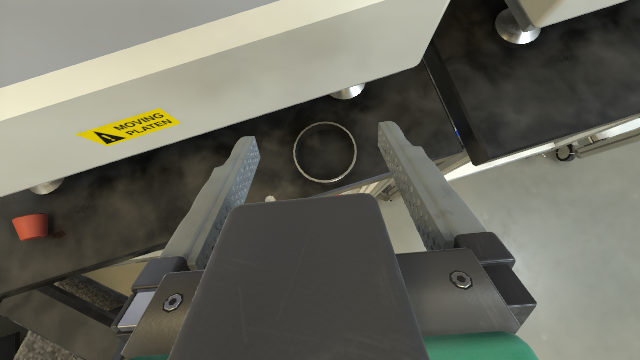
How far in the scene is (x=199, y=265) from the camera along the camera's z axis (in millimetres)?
84

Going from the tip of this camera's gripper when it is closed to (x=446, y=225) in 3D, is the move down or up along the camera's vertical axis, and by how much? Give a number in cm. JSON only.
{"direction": "down", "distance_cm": 4.2}

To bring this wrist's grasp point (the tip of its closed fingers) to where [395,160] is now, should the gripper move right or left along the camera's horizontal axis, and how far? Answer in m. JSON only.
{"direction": "right", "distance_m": 0.040}

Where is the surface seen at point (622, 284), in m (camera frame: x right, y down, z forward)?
(1.142, 0.395, 0.934)

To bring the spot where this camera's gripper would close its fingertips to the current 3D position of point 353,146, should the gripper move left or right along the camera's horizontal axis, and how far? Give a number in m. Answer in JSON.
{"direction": "right", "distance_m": 0.044}

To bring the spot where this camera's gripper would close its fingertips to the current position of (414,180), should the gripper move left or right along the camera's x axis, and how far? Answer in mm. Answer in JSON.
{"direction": "right", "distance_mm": 42}

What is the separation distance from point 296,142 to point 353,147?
0.234 feet

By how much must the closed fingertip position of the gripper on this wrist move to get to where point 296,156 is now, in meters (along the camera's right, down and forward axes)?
(-0.028, -0.003, 0.146)

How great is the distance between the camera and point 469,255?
61 mm

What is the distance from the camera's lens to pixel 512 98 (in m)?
0.320

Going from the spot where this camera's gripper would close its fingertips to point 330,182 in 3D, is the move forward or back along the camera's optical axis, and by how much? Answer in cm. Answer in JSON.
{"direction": "forward", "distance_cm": 13.0}

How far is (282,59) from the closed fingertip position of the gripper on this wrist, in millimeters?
72

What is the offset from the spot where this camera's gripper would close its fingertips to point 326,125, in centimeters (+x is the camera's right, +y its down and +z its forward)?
(1.0, -4.3, 14.8)

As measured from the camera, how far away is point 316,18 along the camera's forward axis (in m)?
0.162

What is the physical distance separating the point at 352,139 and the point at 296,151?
0.235ft

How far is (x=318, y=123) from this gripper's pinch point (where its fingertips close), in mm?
149

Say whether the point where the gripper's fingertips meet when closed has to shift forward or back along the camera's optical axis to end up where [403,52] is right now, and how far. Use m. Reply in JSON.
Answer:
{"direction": "forward", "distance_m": 0.056}

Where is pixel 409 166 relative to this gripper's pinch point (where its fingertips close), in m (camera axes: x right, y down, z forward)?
(0.043, 0.020, -0.052)

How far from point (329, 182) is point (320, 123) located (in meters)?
0.076

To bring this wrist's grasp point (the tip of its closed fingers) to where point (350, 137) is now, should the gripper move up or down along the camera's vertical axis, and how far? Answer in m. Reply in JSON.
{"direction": "up", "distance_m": 0.026}
